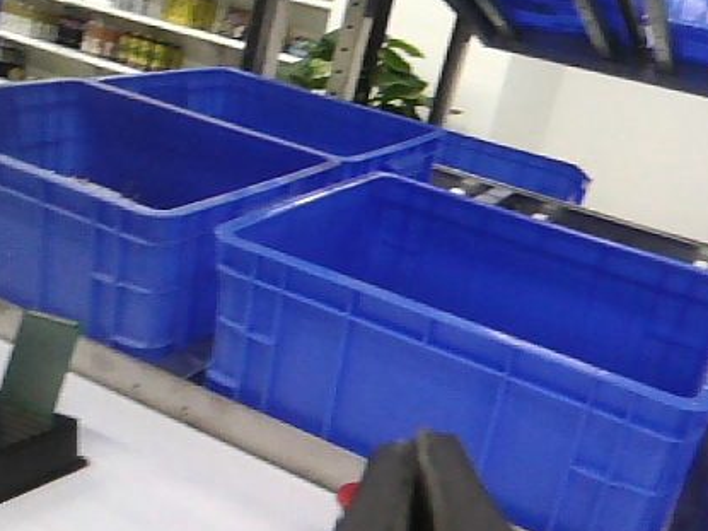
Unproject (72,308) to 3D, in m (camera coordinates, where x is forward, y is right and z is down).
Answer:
(0.824, -0.269, 0.041)

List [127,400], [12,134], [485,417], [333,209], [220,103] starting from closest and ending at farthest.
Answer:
[485,417]
[127,400]
[333,209]
[12,134]
[220,103]

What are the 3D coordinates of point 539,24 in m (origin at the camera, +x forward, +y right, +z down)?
(2.417, 0.538, -0.695)

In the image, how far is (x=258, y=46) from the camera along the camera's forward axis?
1.60 metres

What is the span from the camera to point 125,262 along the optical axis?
30.40 inches

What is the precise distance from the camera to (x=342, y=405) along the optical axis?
0.70 m

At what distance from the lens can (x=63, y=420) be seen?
65.2 centimetres

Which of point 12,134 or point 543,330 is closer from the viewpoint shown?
point 543,330

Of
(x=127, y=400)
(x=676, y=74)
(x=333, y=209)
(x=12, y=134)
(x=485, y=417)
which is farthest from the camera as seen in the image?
(x=676, y=74)

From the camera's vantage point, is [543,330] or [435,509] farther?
[543,330]

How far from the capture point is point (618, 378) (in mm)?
585

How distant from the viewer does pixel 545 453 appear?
24.62 inches

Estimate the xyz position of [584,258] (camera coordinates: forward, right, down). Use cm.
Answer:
(88.4, 24.5, -0.7)

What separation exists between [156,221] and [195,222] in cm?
4.5

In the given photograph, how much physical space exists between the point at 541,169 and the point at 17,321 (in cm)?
162.7

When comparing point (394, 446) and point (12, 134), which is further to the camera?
point (12, 134)

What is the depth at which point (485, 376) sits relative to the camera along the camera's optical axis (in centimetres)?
63.2

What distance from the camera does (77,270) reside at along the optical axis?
806 millimetres

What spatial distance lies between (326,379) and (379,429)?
6.0cm

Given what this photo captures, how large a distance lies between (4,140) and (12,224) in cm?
29.7

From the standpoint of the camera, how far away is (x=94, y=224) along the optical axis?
774mm

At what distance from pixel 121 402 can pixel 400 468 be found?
0.72 m

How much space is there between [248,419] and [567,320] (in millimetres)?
370
